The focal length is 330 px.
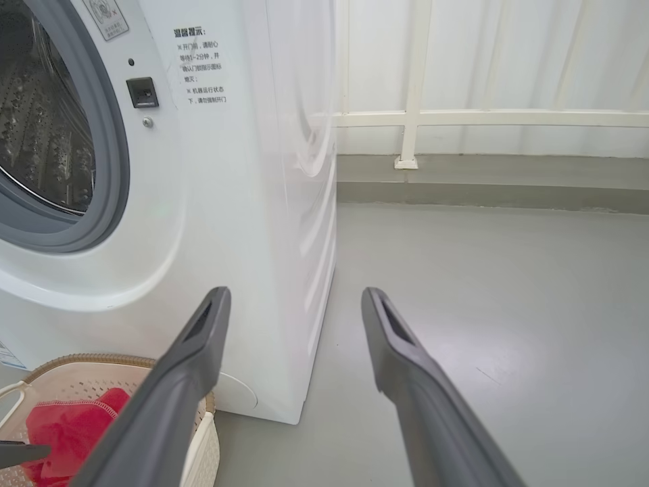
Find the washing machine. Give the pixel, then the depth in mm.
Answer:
(232,202), 253 mm

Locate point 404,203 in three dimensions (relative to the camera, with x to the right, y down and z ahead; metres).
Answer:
(0.229, -0.120, 1.013)

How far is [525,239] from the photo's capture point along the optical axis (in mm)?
861

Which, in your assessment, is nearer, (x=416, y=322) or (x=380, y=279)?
(x=416, y=322)

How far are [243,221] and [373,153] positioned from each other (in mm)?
887

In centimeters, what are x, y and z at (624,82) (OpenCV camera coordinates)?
(78.8, -42.6, 93.1)

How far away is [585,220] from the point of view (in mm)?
929

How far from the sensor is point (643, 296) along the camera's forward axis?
0.672m

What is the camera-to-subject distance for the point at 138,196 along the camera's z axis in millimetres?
285

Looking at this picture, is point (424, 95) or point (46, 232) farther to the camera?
point (424, 95)

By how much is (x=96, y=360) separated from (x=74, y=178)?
0.301m

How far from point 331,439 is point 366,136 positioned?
0.845 metres

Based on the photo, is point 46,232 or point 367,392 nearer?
point 46,232

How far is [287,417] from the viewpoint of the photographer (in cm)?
42.6

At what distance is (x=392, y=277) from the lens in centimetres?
74.6

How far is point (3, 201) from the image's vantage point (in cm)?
35.7

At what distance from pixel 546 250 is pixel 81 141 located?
100.1cm

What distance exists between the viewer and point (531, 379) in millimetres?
529
